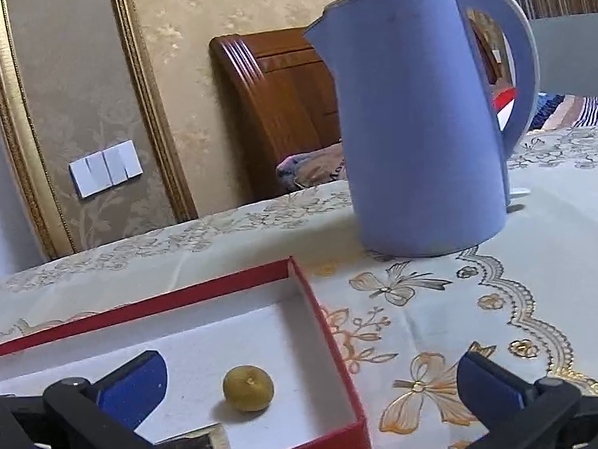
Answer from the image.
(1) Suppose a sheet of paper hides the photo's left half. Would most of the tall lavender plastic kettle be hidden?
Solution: No
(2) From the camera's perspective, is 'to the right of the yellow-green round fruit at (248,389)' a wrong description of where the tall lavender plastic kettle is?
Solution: No
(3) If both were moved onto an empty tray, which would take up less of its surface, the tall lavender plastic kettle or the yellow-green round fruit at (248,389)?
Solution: The yellow-green round fruit
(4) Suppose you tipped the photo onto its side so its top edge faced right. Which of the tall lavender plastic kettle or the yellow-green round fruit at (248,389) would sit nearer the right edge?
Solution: The tall lavender plastic kettle
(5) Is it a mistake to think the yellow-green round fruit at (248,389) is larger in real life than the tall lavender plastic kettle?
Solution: Yes
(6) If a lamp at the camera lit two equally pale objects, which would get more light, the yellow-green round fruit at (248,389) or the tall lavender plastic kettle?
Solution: The yellow-green round fruit
